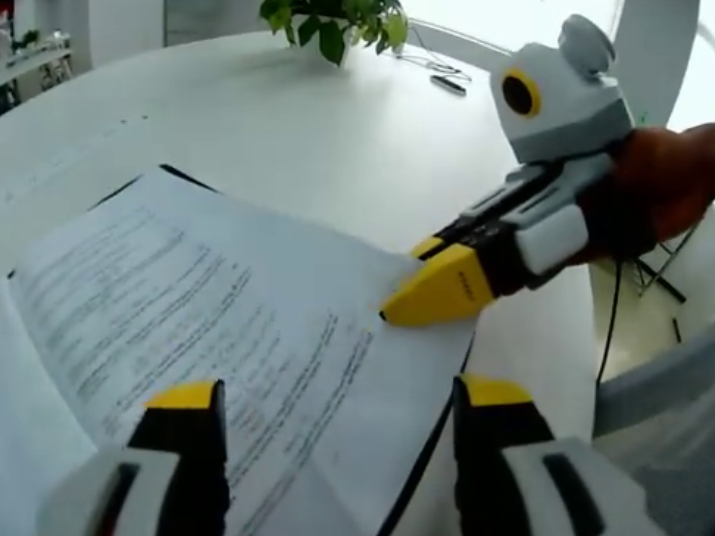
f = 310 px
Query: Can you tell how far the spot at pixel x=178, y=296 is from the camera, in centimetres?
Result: 16.5 centimetres
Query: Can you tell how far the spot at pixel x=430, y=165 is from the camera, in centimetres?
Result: 35.3 centimetres
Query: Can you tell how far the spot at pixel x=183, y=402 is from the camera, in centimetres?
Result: 8.0 centimetres
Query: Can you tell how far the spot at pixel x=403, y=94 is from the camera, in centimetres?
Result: 55.0 centimetres
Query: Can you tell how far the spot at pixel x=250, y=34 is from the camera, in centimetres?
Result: 92.7 centimetres
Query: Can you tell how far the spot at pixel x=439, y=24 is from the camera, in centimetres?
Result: 161.7 centimetres
